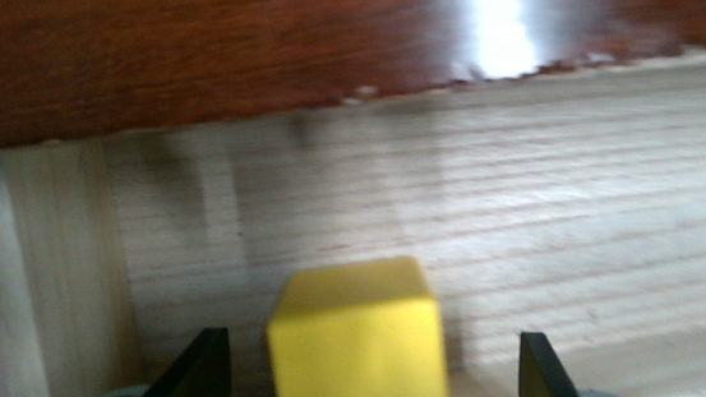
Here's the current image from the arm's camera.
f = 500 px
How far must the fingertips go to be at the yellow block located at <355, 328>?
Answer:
approx 22 mm
